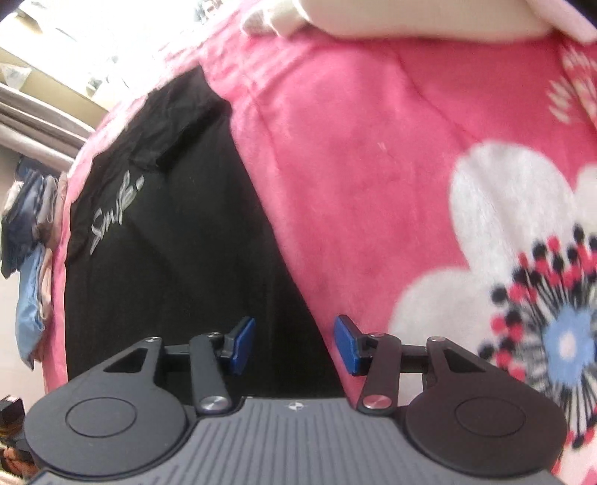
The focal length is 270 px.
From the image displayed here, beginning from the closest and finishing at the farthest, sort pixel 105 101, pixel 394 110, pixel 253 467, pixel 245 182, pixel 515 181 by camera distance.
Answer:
pixel 253 467 → pixel 515 181 → pixel 394 110 → pixel 245 182 → pixel 105 101

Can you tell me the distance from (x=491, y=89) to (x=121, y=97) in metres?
0.81

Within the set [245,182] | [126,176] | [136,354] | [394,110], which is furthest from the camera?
[126,176]

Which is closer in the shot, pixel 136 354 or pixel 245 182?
pixel 136 354

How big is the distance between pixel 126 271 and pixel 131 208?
0.09 m

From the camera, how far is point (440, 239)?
0.14 meters

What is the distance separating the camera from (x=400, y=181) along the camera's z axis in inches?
6.37

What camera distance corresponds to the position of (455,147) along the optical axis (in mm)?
148

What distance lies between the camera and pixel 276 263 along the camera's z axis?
7.36 inches

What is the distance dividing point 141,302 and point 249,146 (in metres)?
0.18

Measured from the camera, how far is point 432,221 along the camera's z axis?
0.481ft

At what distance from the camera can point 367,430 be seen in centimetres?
4.9

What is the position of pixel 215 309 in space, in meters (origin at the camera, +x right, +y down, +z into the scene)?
(-0.060, 0.039, 0.200)

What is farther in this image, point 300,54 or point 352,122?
point 300,54

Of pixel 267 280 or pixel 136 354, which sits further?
pixel 267 280

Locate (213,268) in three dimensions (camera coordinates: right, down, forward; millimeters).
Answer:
(-64, 9, 211)

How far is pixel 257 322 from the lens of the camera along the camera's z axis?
18.1 centimetres

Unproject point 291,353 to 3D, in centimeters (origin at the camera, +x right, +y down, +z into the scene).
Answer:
(-0.2, 6.0, 16.5)

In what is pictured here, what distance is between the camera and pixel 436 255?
14.1 centimetres

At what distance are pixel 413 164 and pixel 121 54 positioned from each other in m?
2.26

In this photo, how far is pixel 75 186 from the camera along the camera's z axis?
555 millimetres

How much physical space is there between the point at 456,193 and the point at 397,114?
0.243 ft

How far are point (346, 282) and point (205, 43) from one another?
53.0cm
